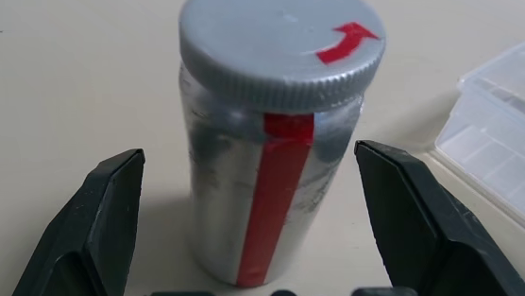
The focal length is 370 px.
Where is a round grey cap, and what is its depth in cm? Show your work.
Location: (278, 43)
Edge pixels: (180, 43), (384, 43)
Size in pixels = 384 − 180 = 204 px
Physical size ≈ 4.4 cm
Depth = focal length × physical size / size in pixels = 370 × 4.4 / 204 = 8.0 cm
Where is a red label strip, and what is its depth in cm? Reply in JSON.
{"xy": [289, 135], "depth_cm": 8.0}
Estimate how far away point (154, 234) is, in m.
0.176
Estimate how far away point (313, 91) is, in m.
0.071
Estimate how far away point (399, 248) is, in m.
0.094
